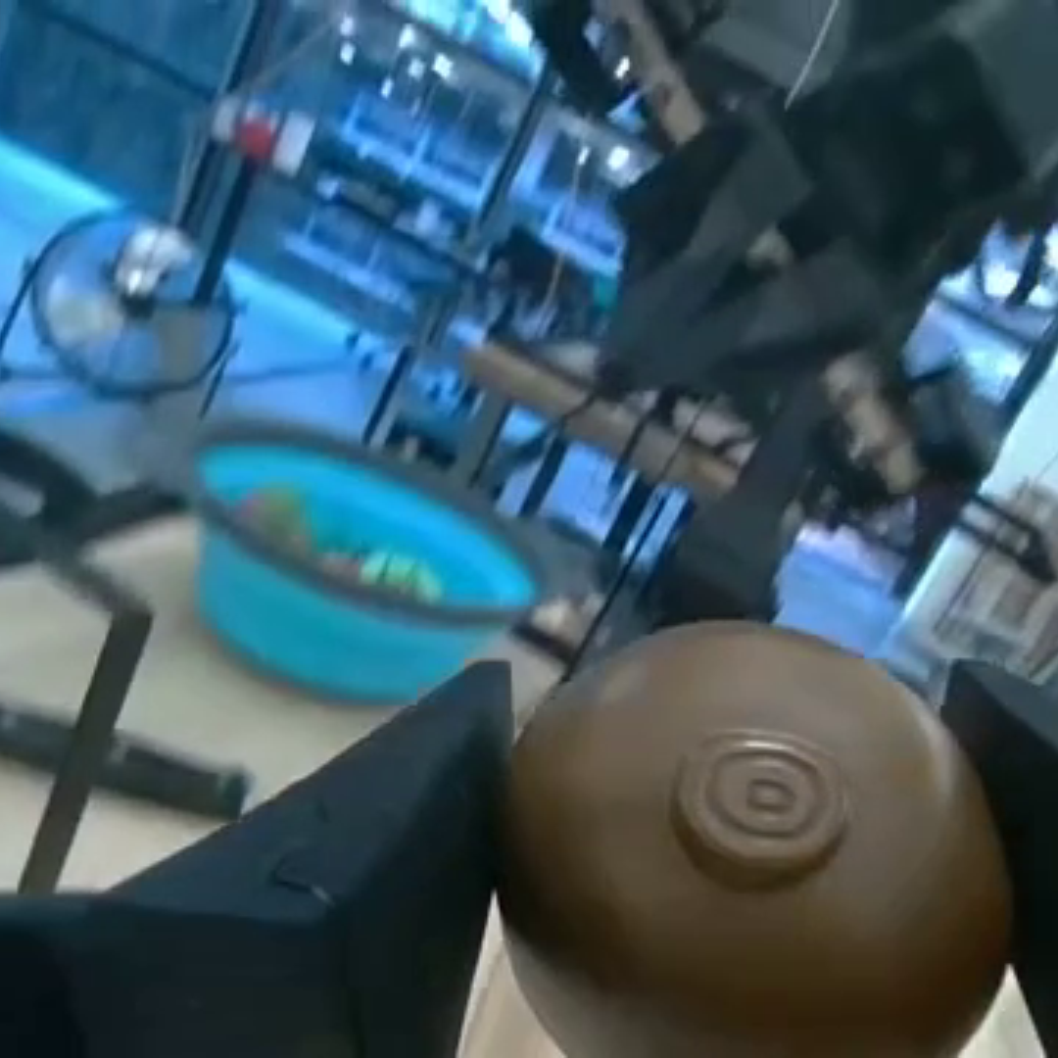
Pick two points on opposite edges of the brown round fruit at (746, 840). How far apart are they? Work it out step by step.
Real span ≈ 4.4 cm
Opposite edges: (506, 840), (997, 840)
Span in the image = 997 - 506 = 491 px
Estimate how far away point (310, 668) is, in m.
0.440
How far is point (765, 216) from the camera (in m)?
0.246
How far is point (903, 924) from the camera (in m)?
0.078
